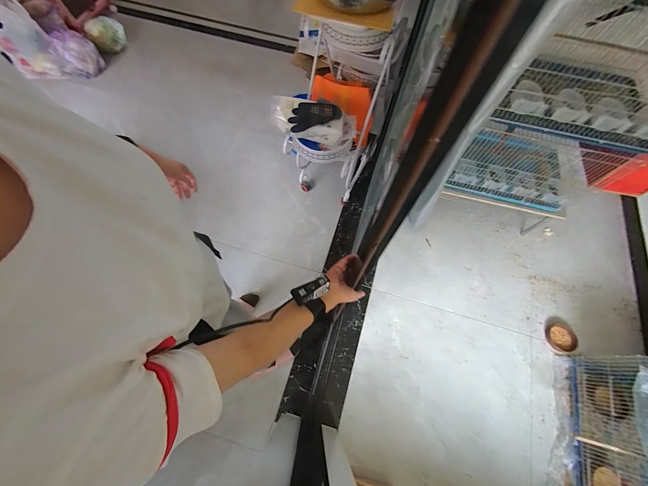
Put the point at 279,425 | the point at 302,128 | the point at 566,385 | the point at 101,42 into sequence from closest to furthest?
the point at 302,128 < the point at 279,425 < the point at 566,385 < the point at 101,42

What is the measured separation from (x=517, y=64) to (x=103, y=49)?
8.288ft

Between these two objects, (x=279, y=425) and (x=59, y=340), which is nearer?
(x=59, y=340)

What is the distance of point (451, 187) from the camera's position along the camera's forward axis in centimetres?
136.3

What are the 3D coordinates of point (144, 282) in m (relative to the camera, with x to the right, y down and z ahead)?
(-0.159, 0.035, 0.244)

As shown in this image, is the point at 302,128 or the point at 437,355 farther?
the point at 437,355

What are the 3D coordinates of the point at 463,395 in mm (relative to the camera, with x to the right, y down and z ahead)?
(622, 681, 1224)

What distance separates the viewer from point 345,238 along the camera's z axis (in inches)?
60.75

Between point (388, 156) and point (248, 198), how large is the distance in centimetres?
83.2

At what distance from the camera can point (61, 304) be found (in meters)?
0.18

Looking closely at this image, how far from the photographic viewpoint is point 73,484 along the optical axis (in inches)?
5.65

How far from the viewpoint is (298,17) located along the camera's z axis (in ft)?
7.14

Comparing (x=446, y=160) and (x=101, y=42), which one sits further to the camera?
(x=101, y=42)

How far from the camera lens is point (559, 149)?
40.91 inches

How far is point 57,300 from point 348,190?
1.33 m

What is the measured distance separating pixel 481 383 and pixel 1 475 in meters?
1.51

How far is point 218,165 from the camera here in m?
1.69

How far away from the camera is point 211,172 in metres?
1.58

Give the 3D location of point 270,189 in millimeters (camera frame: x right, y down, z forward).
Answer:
(-313, -311, 1601)

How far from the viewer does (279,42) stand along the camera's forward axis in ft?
7.13

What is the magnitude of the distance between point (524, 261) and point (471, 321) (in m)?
0.49

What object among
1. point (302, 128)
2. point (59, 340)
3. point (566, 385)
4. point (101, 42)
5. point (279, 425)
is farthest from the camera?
point (101, 42)

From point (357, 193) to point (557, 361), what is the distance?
51.03 inches
